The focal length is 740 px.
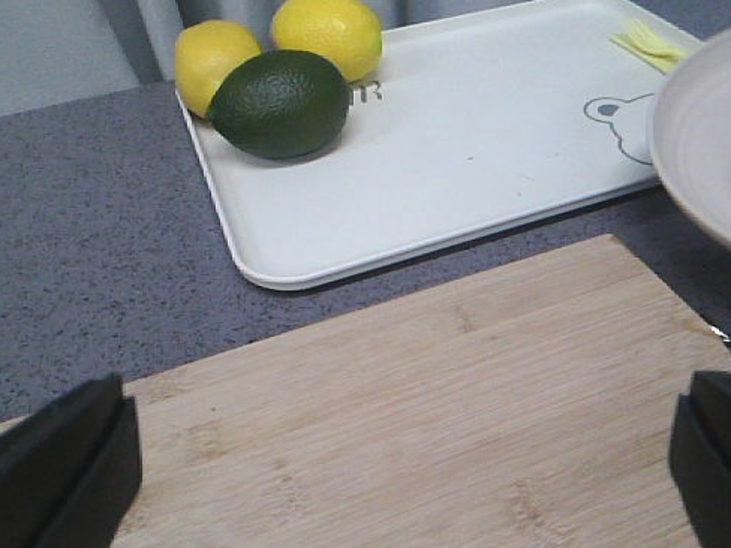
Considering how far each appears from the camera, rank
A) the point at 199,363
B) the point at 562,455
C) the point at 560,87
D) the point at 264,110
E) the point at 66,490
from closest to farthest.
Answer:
the point at 66,490
the point at 562,455
the point at 199,363
the point at 264,110
the point at 560,87

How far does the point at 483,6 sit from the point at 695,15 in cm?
17.6

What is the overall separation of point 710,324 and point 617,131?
0.565 feet

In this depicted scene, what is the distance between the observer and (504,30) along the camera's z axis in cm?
59.4

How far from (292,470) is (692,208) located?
8.20 inches

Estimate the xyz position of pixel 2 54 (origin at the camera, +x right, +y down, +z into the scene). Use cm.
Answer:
(-24.7, -15.0, 51.7)

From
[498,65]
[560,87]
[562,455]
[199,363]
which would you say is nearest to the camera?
[562,455]

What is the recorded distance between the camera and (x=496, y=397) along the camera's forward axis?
30.2 centimetres

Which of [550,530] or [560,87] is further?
[560,87]

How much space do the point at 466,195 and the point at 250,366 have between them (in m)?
0.17

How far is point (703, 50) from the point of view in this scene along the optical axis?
377 mm

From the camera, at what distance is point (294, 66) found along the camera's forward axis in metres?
0.44

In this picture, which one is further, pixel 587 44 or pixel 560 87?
pixel 587 44

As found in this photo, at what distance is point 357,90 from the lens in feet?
1.75

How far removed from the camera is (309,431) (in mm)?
296

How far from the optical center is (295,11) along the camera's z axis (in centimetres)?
50.4

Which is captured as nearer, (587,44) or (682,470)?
(682,470)

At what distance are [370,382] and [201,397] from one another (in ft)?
0.23

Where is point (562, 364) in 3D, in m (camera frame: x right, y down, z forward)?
(0.084, 0.039, 0.312)

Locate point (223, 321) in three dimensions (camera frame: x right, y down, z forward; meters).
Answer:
(-0.069, 0.023, 0.368)

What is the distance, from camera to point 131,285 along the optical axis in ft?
1.29

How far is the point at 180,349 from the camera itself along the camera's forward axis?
35.5 centimetres

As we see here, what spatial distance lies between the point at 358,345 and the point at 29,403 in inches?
5.79
